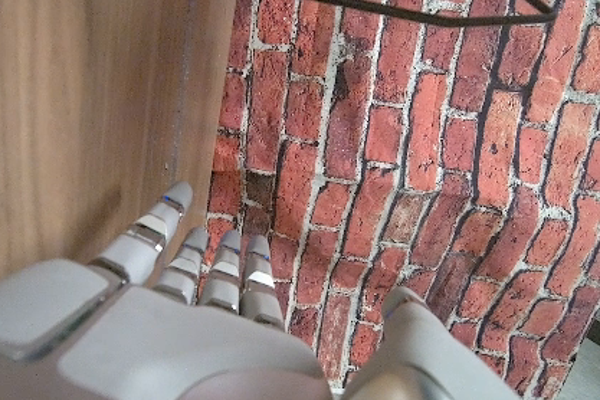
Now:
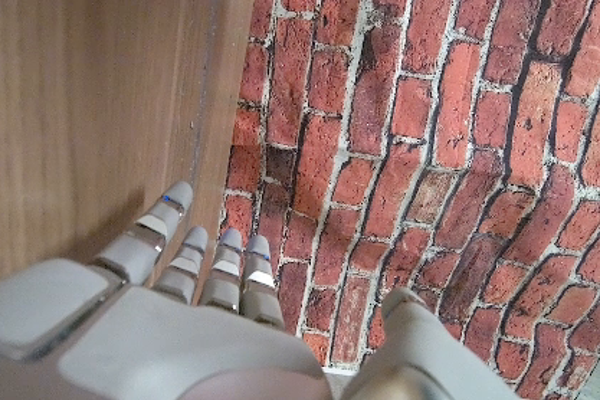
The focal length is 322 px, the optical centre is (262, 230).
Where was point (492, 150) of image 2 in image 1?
[461, 173]
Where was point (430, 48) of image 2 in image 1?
[400, 78]
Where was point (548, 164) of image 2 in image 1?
[514, 186]
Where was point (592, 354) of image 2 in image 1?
[563, 364]
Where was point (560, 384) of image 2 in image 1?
[535, 395]
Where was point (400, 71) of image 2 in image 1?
[372, 100]
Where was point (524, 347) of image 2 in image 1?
[499, 360]
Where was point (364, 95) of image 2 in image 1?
[339, 123]
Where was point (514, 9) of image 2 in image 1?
[476, 42]
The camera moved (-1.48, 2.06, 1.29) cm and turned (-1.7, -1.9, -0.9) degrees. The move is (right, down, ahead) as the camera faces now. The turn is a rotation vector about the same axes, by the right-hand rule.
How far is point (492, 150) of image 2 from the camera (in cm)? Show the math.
In image 1: (461, 173)
Lens distortion: small, but non-square pixels can throw off triangulation
Estimated depth ≈ 53.3 cm
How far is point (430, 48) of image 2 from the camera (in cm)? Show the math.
In image 1: (400, 78)
Lens distortion: small, but non-square pixels can throw off triangulation
Estimated depth ≈ 50.7 cm
